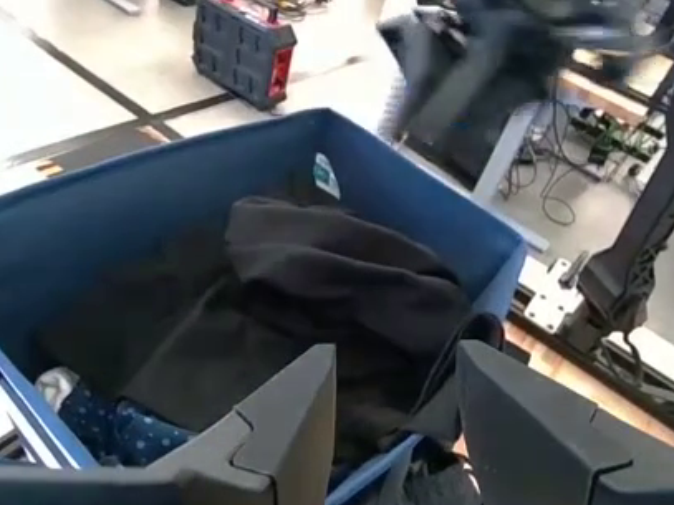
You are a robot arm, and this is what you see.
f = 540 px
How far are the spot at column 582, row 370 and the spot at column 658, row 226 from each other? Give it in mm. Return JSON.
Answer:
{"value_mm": 261}
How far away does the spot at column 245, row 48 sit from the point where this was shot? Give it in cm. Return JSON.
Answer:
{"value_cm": 262.6}
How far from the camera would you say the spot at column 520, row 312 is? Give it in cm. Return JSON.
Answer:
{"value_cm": 79.9}
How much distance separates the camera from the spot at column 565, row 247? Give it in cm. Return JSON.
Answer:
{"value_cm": 251.8}
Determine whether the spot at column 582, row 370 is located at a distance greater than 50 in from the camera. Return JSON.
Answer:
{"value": false}
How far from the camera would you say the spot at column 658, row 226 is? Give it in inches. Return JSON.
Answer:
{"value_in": 23.1}
